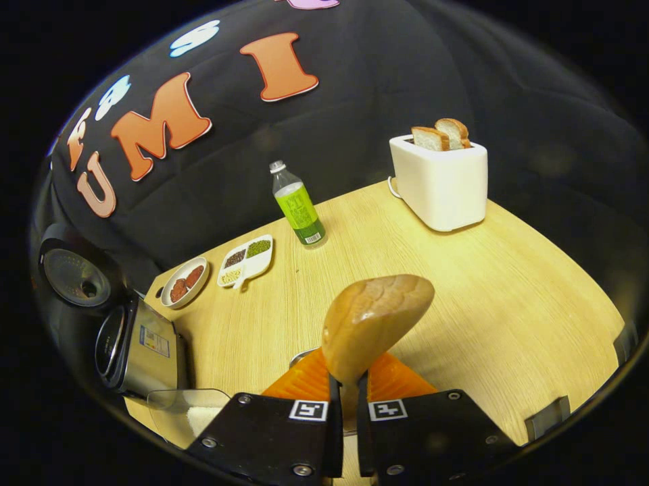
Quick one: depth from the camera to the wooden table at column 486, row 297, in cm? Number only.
20.5
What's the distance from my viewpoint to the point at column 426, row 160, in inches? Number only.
10.1
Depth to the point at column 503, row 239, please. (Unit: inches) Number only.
10.1
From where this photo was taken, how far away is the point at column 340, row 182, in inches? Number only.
23.7
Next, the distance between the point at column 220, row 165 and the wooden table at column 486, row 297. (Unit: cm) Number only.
67.7
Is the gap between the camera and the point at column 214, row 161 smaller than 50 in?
yes
